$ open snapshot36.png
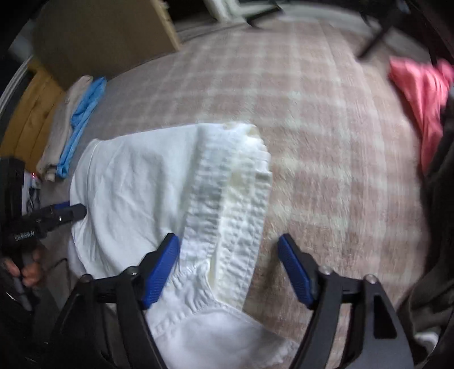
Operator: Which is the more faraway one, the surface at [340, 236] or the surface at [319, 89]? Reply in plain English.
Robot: Of the surface at [340, 236] and the surface at [319, 89], the more distant from the viewpoint is the surface at [319, 89].
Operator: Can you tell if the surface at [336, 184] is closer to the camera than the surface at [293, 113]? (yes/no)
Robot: Yes.
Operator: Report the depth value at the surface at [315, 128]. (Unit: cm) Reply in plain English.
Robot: Along the camera's viewing axis, the surface at [315, 128] is 14.8 cm out.
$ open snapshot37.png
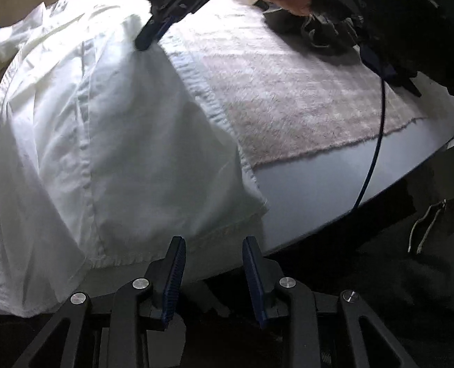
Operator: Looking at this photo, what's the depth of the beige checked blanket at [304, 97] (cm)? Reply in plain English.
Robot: Relative to the camera, the beige checked blanket at [304, 97] sits at a depth of 19.3 cm.
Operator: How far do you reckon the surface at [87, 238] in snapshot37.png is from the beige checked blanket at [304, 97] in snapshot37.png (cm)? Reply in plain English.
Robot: The direct distance between the surface at [87, 238] in snapshot37.png and the beige checked blanket at [304, 97] in snapshot37.png works out to 22.4 cm.
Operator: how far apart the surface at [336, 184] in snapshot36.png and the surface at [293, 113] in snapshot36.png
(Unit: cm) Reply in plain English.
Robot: The estimated distance from the surface at [293, 113] in snapshot36.png to the surface at [336, 184] in snapshot36.png is 8.4 cm.
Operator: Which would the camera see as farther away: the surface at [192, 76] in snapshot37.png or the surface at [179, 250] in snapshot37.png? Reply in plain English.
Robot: Checking the surface at [192, 76] in snapshot37.png against the surface at [179, 250] in snapshot37.png, the farther from the camera turns out to be the surface at [192, 76] in snapshot37.png.
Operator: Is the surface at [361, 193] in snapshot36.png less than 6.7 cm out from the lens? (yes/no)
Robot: No.
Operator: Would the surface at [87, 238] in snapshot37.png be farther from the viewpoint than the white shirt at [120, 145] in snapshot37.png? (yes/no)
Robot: No.
